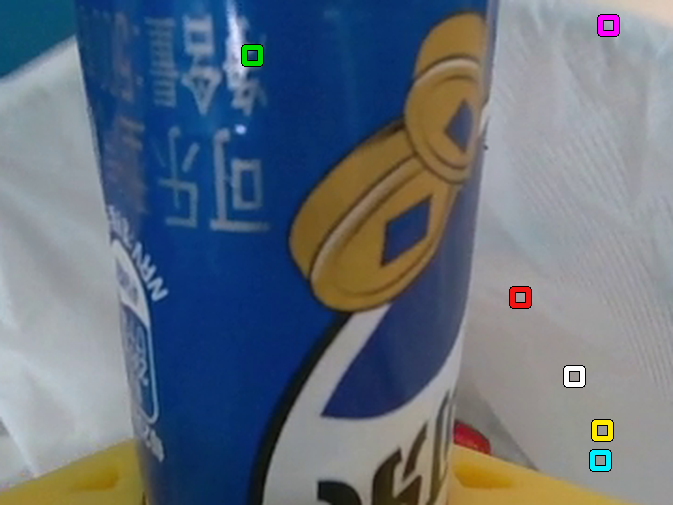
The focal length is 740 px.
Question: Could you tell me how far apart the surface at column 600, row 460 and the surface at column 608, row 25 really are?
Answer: around 17.7 centimetres

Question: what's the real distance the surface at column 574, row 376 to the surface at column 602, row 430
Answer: around 2.1 centimetres

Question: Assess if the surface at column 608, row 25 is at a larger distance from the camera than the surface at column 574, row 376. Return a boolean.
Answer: false

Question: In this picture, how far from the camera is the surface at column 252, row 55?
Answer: around 4.4 centimetres

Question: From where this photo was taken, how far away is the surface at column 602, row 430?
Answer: around 28.0 centimetres

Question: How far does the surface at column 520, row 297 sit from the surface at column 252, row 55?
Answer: around 24.1 centimetres

